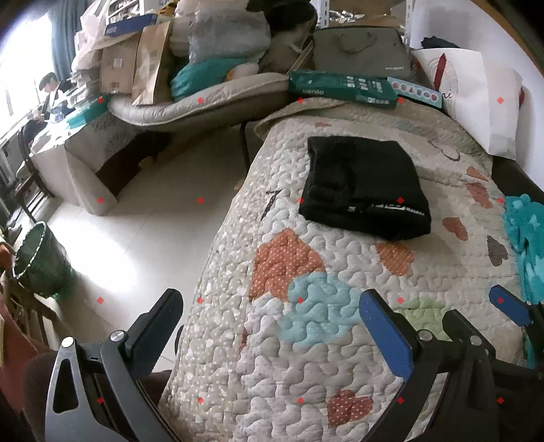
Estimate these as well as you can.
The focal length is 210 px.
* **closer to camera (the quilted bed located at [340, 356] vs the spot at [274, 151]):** The quilted bed located at [340, 356]
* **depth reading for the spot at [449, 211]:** 288 millimeters
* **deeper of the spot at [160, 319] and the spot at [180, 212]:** The spot at [180, 212]
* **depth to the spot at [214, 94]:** 483 millimeters
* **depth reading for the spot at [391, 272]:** 222 millimeters
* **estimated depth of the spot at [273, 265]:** 242 millimeters
